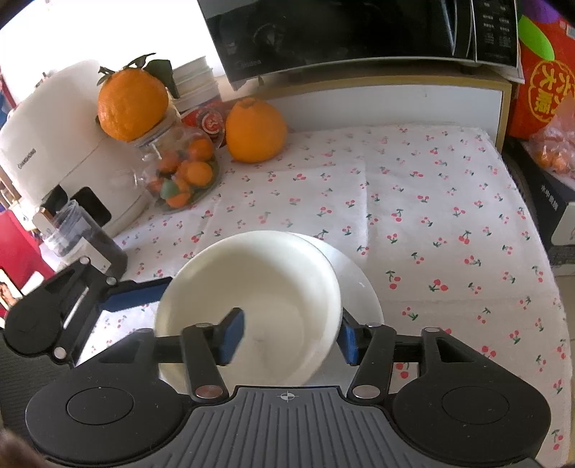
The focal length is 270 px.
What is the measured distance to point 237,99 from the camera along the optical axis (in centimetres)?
41.8

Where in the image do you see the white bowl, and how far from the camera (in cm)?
(251, 302), 16.7 cm

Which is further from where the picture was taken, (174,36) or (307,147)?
(174,36)

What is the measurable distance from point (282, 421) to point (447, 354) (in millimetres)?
59

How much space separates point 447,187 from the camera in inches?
10.76

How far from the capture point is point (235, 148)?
368 mm

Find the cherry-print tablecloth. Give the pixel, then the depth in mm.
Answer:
[431, 201], 267 mm

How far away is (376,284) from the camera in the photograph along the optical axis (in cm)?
22.6

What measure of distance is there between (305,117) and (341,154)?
0.124 meters

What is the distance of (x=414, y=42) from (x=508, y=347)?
1.221ft

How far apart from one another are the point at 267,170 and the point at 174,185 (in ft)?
0.447

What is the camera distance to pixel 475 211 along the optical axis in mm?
242

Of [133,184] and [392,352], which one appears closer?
[392,352]

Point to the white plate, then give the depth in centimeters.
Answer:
(359,284), 16.0 centimeters

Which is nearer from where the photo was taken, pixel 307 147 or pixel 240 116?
pixel 240 116

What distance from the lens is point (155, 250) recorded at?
333mm

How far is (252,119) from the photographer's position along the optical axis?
0.341 metres

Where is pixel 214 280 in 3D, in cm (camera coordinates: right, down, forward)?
(-4.7, 1.9, 16.4)

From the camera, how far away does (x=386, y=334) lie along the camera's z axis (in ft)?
0.286

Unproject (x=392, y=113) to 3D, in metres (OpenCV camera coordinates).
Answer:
(0.173, -0.226, 0.381)
